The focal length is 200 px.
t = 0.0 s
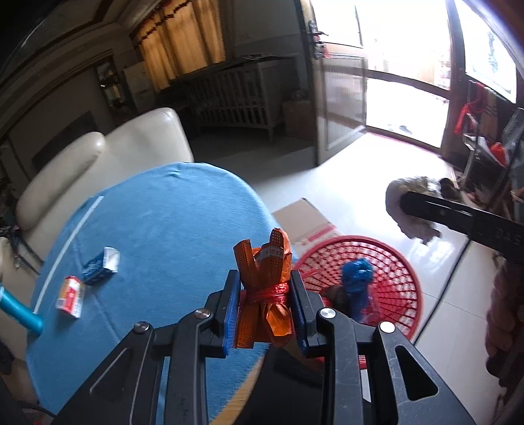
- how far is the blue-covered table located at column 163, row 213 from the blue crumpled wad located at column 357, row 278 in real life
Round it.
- 0.44 metres
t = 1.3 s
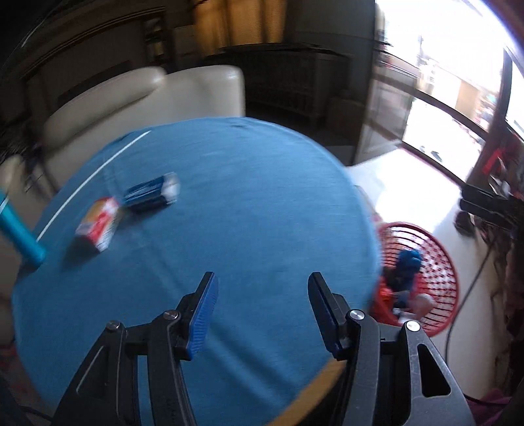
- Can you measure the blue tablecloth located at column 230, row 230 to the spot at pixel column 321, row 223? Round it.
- 0.13 metres
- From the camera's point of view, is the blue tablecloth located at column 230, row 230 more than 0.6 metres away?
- no
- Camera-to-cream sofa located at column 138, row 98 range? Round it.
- 0.52 metres
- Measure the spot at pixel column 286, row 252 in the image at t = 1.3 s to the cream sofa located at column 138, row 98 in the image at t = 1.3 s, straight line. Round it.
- 0.74 metres
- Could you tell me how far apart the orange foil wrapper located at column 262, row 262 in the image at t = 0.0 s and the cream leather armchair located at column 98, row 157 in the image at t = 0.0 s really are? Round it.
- 0.86 metres
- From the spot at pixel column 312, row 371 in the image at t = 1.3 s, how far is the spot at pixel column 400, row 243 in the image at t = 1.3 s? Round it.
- 0.35 metres
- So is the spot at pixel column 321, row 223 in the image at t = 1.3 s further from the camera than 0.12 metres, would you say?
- yes
